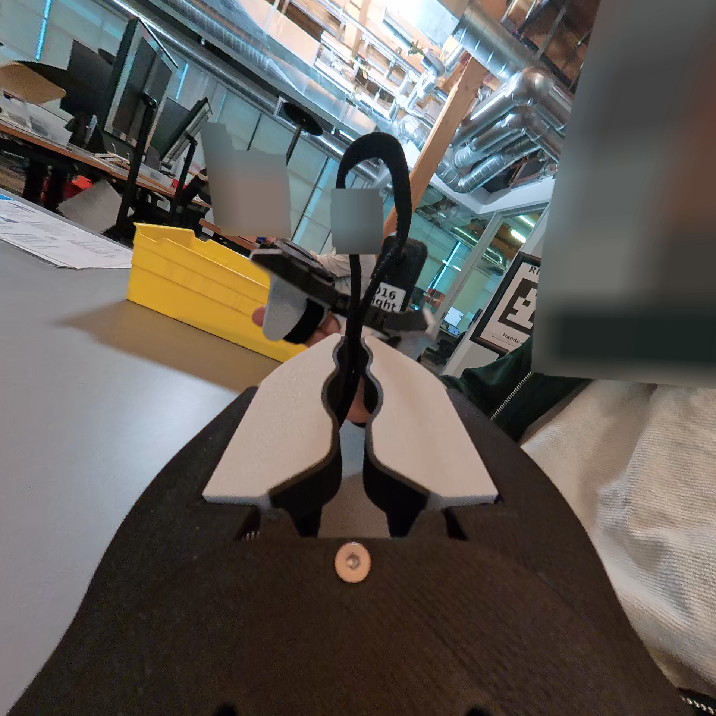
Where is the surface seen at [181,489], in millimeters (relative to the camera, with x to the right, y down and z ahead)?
(-39, 29, 65)

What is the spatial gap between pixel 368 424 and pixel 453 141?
3670 mm

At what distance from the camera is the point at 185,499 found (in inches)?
2.50

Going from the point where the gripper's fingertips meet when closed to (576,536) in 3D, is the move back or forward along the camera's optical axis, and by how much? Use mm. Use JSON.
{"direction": "back", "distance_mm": 87}

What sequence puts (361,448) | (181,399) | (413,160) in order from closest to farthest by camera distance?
1. (181,399)
2. (361,448)
3. (413,160)

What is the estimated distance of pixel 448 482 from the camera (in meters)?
0.07

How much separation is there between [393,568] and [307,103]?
5.99 meters

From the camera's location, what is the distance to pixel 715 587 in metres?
0.18

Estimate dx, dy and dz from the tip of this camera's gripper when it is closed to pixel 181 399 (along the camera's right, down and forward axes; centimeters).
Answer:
(-16.5, 4.9, 13.9)

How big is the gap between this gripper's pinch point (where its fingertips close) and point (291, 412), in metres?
0.07

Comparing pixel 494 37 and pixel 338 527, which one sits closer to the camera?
pixel 338 527

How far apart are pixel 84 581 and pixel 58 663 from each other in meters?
0.14

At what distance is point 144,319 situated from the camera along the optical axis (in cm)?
38.5

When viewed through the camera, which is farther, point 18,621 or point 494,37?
point 494,37

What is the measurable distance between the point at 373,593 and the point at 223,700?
22mm

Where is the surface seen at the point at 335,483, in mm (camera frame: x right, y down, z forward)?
(-6, 33, 78)

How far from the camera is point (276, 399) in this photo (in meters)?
0.09

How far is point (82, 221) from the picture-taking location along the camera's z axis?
2536 millimetres

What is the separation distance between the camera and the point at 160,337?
14.48 inches

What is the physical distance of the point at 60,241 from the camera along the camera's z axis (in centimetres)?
47.5

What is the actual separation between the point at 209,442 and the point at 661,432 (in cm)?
32.5

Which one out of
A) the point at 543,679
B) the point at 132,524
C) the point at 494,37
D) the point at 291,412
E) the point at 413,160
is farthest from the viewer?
the point at 413,160

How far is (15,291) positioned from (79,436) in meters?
0.23

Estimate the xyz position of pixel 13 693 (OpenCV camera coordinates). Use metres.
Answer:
(-0.119, 0.116, 0.103)

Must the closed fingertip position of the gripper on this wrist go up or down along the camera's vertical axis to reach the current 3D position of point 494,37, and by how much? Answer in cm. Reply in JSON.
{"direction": "up", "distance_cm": 217.5}

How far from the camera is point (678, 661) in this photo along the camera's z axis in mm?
182

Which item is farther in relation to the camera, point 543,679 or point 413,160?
point 413,160
